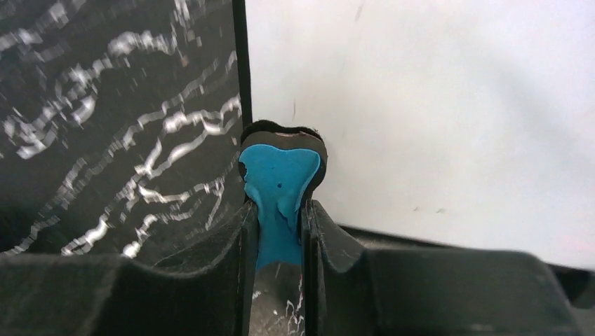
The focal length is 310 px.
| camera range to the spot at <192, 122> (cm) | 26 |
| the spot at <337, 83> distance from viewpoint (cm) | 15 |
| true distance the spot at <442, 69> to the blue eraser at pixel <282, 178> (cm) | 8 |
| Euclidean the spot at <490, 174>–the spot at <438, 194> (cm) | 3 |
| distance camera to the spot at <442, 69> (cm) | 13 |
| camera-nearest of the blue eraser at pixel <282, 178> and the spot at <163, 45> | blue eraser at pixel <282, 178> |
